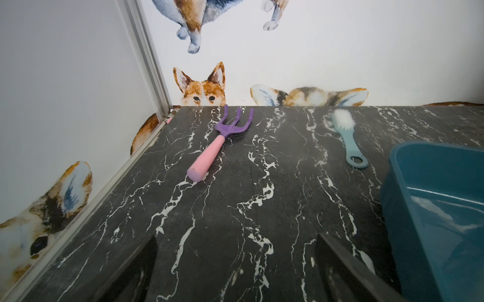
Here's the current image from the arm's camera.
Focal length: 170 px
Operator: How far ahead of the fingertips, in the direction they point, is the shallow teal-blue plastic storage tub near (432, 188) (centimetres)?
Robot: 10.2 cm
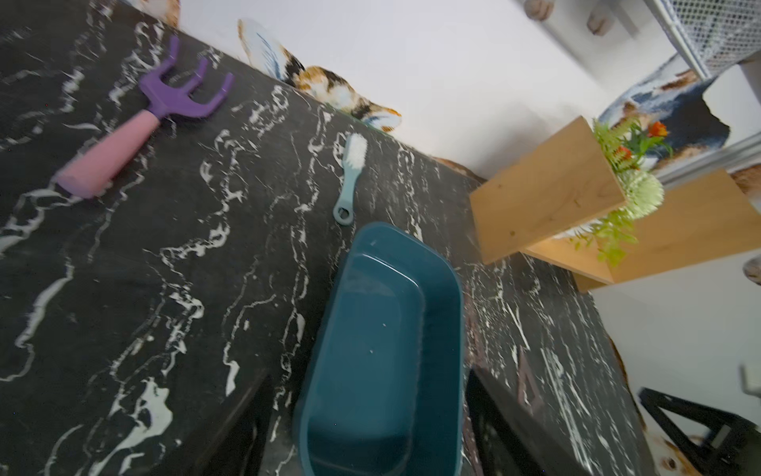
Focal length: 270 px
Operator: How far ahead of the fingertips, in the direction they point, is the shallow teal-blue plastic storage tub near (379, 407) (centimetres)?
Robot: 11.9 cm
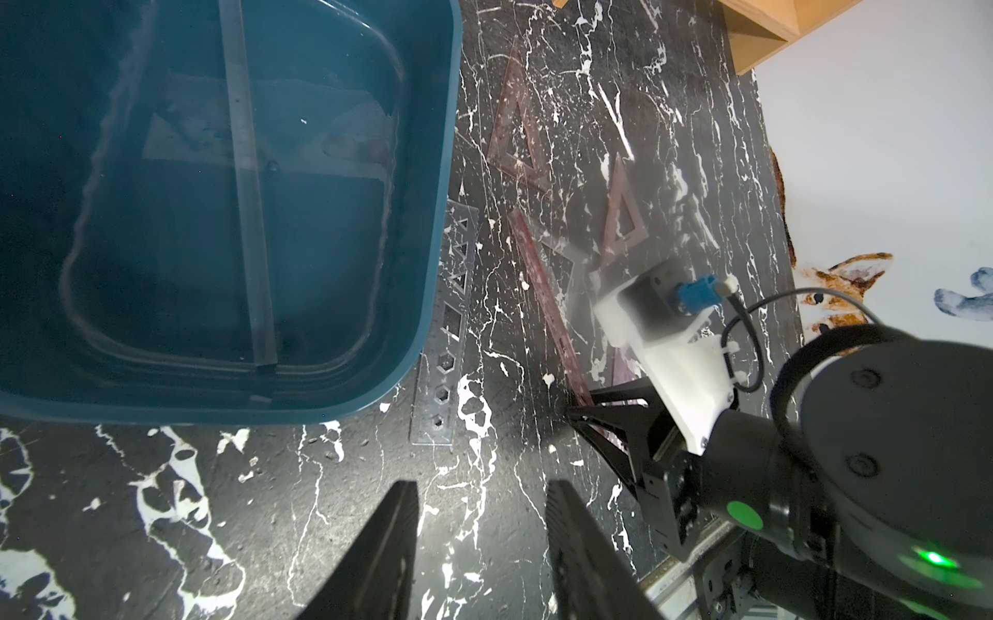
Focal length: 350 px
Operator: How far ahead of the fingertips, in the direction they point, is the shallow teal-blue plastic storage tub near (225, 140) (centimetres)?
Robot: 14.3 cm
